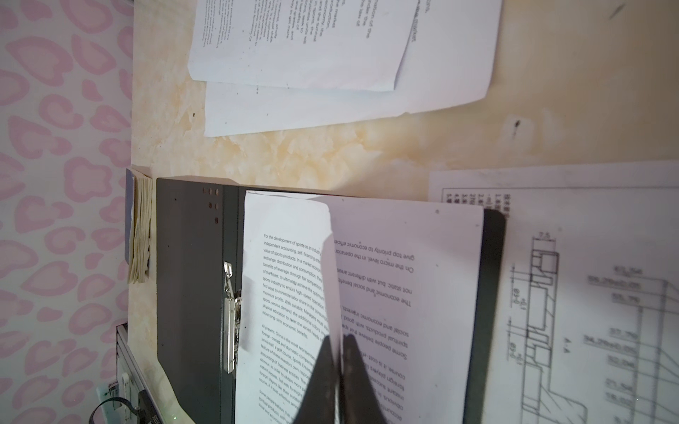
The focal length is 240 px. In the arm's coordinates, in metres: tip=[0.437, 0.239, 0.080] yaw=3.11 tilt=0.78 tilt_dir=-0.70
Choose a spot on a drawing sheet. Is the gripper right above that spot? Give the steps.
Drawing sheet: pixel (585, 354)
Going straight down, the gripper lands at: (398, 298)
Offset right in the image: about 0.081 m
Offset up in the image: about -0.006 m
Image right, in the arm's axes = (cos(yaw), sin(yaw)) = (cos(3.11), sin(3.11)) = (-1.000, 0.032)
Image up, in the arm's axes = (-sin(yaw), cos(yaw)) = (-0.032, -1.000)
Move = offset right * image right + offset up * image up = 0.081 * (-1.000, 0.032) + (-0.006) * (-0.032, -1.000) = (-0.081, 0.009) m
Target = tip + move = (0.437, 0.239) + (-0.081, 0.009) = (0.356, 0.248) m
Distance to move = sqrt((-0.081)^2 + 0.009^2) = 0.081 m
Lined up (within 0.02 m)? 0.081 >= 0.02, so no
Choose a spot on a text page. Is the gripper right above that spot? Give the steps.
Text page: pixel (291, 308)
Going straight down, the gripper lands at: (398, 298)
Offset right in the image: about -0.097 m
Offset up in the image: about -0.029 m
Image right, in the arm's axes = (cos(yaw), sin(yaw)) = (cos(3.11), sin(3.11)) = (-1.000, 0.032)
Image up, in the arm's axes = (-sin(yaw), cos(yaw)) = (-0.032, -1.000)
Move = offset right * image right + offset up * image up = -0.097 * (-1.000, 0.032) + (-0.029) * (-0.032, -1.000) = (0.098, 0.026) m
Target = tip + move = (0.437, 0.239) + (0.098, 0.026) = (0.535, 0.265) m
Distance to move = sqrt(0.098^2 + 0.026^2) = 0.101 m
Lined up (within 0.02 m)? 0.101 >= 0.02, so no
